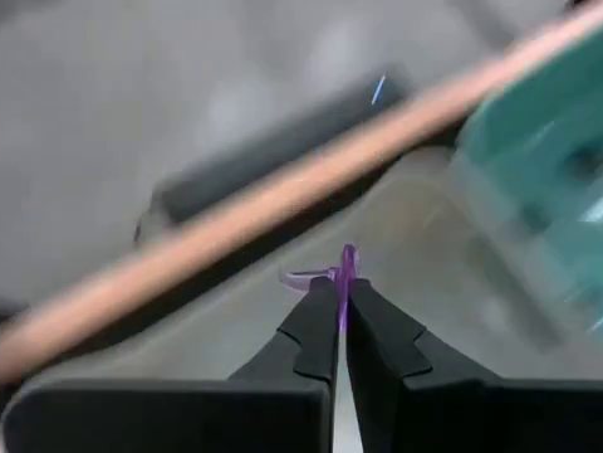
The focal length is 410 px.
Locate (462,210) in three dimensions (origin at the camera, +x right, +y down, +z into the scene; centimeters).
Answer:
(9.6, -0.9, 24.1)

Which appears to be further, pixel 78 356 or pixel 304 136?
pixel 304 136

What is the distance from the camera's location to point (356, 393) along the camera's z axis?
8.7cm

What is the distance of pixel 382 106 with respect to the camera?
26.9cm

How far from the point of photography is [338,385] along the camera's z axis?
8.38 inches

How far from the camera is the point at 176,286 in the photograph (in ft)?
0.682

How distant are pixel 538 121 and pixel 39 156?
1101mm

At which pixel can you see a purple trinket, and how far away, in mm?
(343, 279), 106 mm

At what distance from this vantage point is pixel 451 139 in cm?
25.6

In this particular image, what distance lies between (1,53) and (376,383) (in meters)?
1.394

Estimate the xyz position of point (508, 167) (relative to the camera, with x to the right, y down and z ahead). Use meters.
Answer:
(0.131, -0.037, 0.255)

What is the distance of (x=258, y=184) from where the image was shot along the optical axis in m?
0.246

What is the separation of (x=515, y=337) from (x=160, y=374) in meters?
0.192

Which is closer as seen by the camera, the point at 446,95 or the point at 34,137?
the point at 446,95

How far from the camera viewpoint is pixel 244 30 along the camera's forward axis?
1142mm

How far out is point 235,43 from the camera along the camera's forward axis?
3.705 feet

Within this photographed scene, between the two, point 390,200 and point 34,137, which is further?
point 34,137

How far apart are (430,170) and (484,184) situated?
0.038 m
